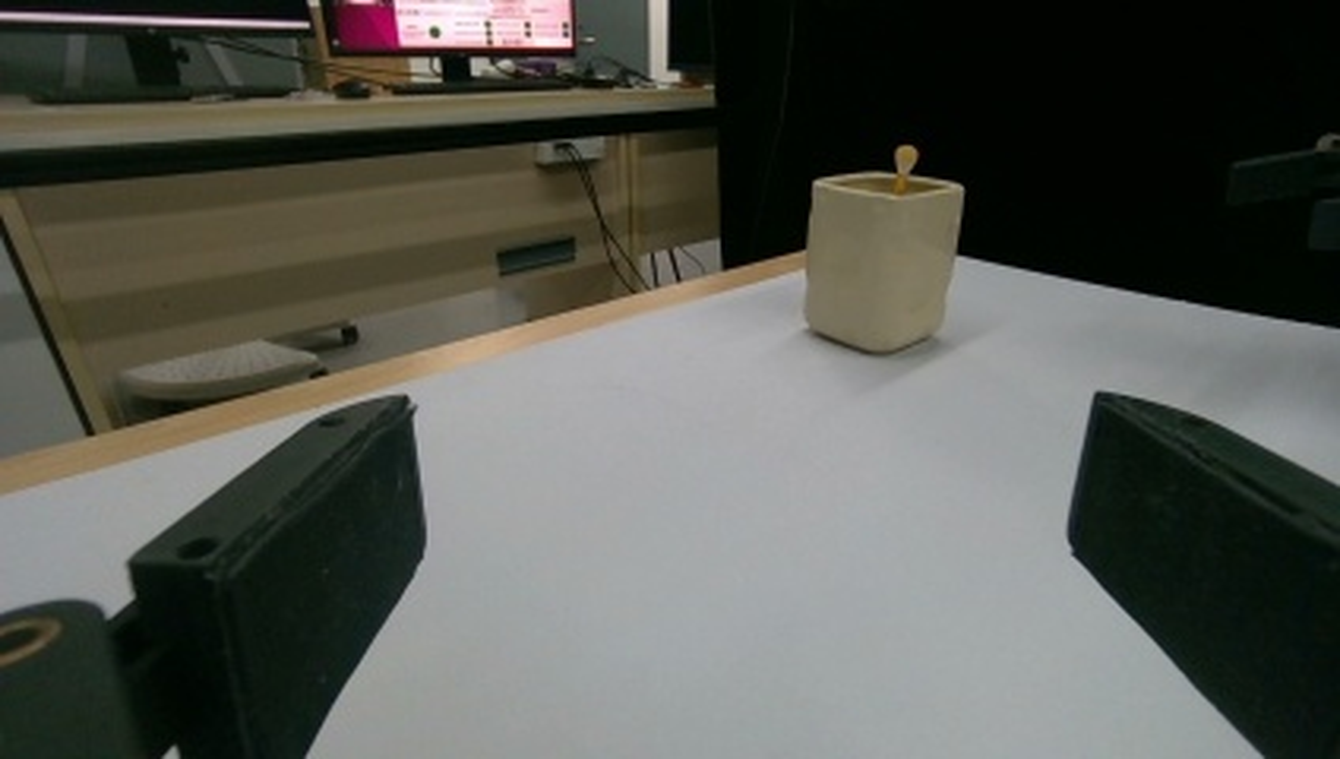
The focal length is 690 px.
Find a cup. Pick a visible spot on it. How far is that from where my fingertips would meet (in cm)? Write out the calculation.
Where the fingertips would meet: pixel (729, 425), depth: about 11.4 cm
Cup: pixel (880, 245), depth: about 43.0 cm
Forward = object depth - fingertip depth = 43.0 - 11.4 = 31.6 cm
Right of the fingertips: about 12.1 cm
Down from the fingertips: about -9.2 cm
Total distance = sqrt(forward^2 + right^2 + down^2) = sqrt(31.6^2 + 12.1^2 + (-9.2)^2) = 35.1 cm
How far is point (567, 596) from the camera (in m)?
0.259
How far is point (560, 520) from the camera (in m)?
0.302
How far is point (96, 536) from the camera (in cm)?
29.4
